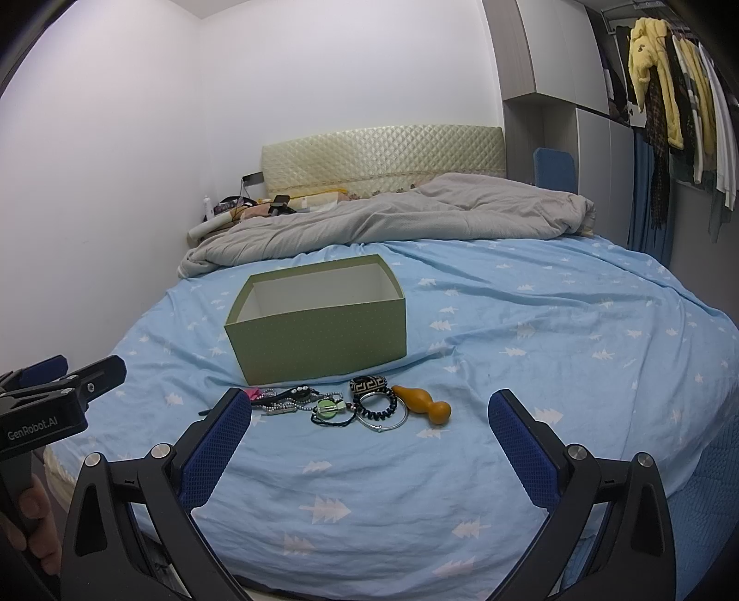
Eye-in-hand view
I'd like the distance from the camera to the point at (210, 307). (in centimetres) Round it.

64

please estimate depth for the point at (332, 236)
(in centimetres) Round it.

90

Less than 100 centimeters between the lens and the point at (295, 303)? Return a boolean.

true

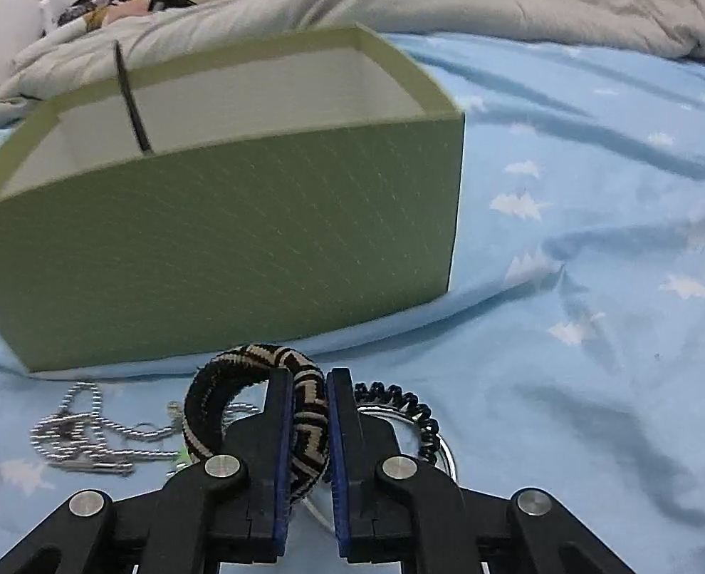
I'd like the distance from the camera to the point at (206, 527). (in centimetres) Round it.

6

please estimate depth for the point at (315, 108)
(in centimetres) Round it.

31

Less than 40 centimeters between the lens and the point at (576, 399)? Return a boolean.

true

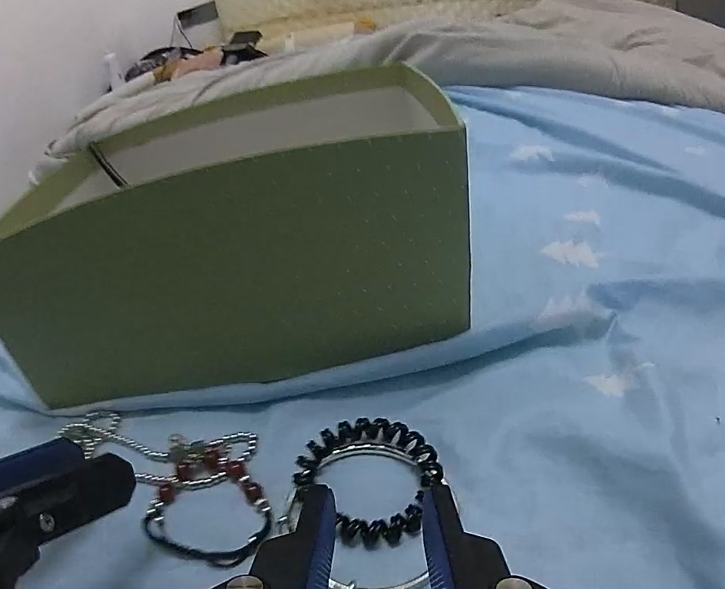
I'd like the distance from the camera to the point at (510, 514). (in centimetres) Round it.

15

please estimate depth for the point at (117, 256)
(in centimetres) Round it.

18

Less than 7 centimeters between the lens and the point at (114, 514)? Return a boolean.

false

